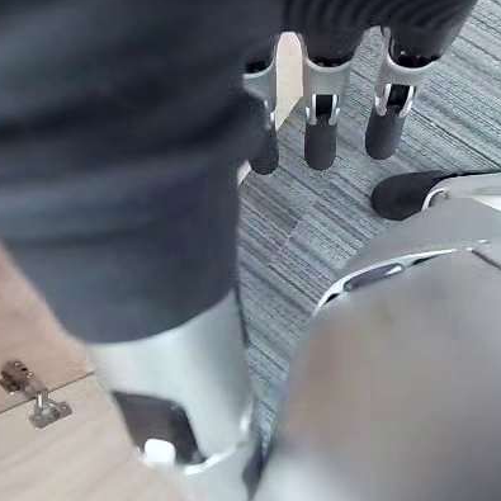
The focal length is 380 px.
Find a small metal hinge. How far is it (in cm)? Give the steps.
Pixel: (17, 377)
Edges: (2, 366), (56, 420)
Size in the image = sqrt((56 - 2)**2 + (420 - 366)**2) = 76 px
Physical size ~ 10.2 cm
Depth = focal length * physical size / size in the image = 380 * 10.2 / 76 = 51.0 cm
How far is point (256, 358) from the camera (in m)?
0.62
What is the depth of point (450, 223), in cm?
18.2
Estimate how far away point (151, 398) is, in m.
0.07
